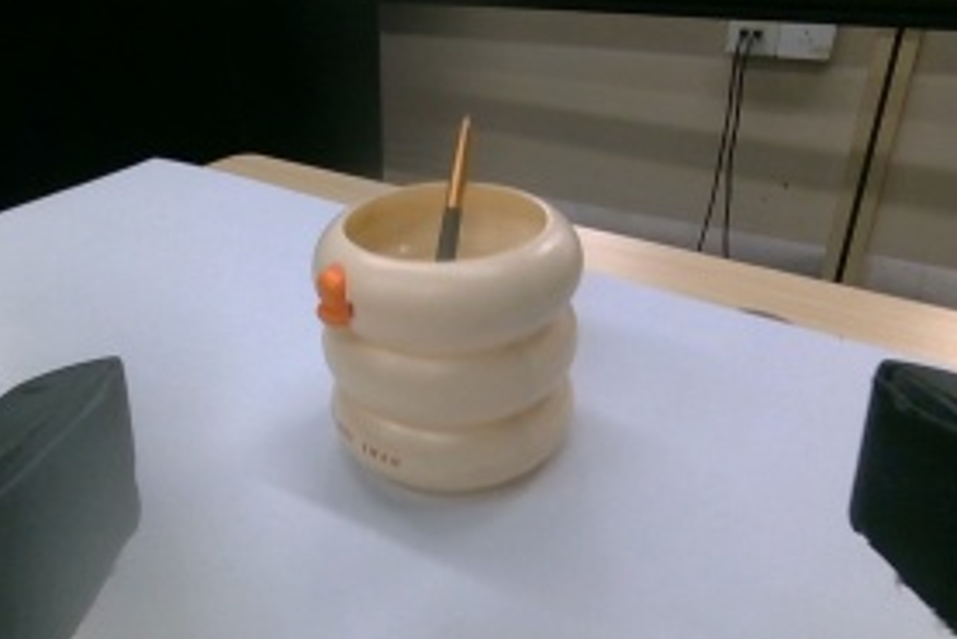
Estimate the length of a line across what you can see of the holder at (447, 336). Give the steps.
Actual size ~ 9.5 cm
Edge pixels: (323, 336), (575, 336)
Size in pixels = 575 - 323 = 252 px
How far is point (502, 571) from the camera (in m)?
0.264
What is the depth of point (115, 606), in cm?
25.9
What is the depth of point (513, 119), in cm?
165.1
